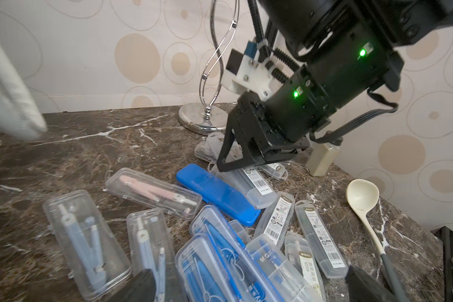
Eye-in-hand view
<question>The white barcode label located at (337, 263): how far in front of the fingers, along the direction the hand points?</question>
<answer>139 millimetres forward.</answer>
<question>From the end effector's own viewpoint, up or down to point at the grey handle located at (394, 282)?</question>
<answer>Shift down, then it points at the grey handle located at (394, 282).</answer>
<question>I need to line up with the grey handle located at (394, 282). How far sideways?</question>
<answer>Something like 229 millimetres to the right.</answer>
<question>depth from camera for the grey handle located at (394, 282)</question>
<answer>Roughly 304 millimetres.</answer>
<question>How far are you from the case located at (97, 261)? Measure from the fingertips.</question>
<answer>Distance is 205 millimetres.</answer>
<question>Does the white barcode label located at (337, 263) lie left or right of the jaws?</question>
<answer>Right, judging by the image.</answer>
